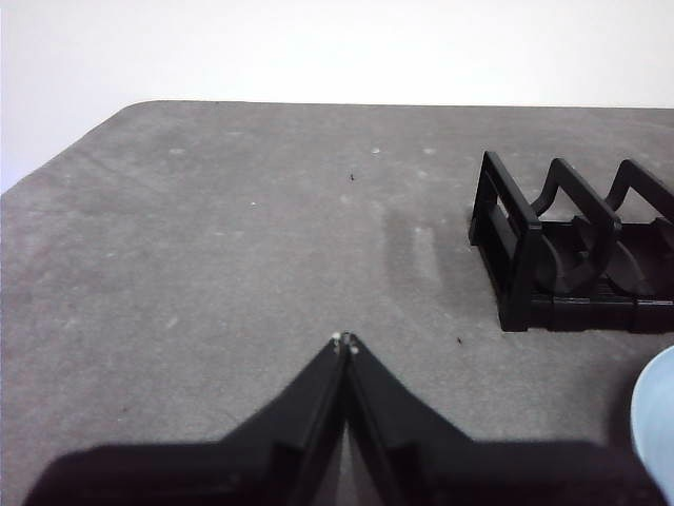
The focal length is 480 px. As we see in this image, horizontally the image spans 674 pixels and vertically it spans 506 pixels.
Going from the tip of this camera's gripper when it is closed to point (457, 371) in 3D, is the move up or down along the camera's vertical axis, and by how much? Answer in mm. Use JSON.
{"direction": "down", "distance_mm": 43}

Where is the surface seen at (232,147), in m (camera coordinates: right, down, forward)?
(-0.137, -0.130, 0.583)

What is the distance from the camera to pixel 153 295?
13.24 inches

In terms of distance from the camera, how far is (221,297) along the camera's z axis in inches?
13.26

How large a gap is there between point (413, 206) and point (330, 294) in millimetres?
160

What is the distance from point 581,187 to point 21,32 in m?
0.784

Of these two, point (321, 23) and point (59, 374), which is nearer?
point (59, 374)

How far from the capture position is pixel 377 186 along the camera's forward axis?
49.9cm

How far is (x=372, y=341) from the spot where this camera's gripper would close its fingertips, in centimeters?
17.4

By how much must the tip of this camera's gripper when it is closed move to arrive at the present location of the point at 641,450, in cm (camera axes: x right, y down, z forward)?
(13.1, 6.0, 7.9)

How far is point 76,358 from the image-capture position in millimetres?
285

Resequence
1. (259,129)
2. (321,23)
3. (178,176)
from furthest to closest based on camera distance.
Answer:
(321,23) → (259,129) → (178,176)

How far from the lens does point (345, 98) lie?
2.479ft

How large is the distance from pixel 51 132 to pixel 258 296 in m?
0.637

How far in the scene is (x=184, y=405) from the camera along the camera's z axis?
0.259 m

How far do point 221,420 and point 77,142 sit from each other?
47.9 centimetres

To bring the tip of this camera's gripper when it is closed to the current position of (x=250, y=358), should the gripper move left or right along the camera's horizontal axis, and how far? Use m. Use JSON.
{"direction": "left", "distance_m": 0.057}

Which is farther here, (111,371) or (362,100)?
(362,100)

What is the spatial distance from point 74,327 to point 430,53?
0.620 metres

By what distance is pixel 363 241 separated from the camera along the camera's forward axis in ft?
1.325

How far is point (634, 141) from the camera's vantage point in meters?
0.622

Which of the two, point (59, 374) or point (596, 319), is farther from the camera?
point (596, 319)

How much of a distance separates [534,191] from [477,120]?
0.231m

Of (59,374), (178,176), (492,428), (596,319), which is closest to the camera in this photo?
(492,428)

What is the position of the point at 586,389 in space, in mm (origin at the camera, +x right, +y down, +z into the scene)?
(137, 77, 273)

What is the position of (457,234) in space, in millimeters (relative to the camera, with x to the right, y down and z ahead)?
(99, -17, 418)

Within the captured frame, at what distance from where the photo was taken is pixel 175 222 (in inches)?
16.72
